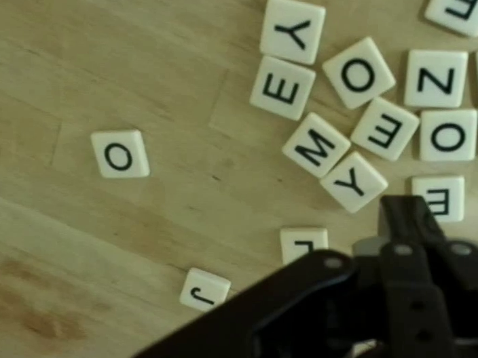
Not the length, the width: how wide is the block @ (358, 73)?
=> 1.9 cm
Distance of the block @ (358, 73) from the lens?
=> 16.6 cm
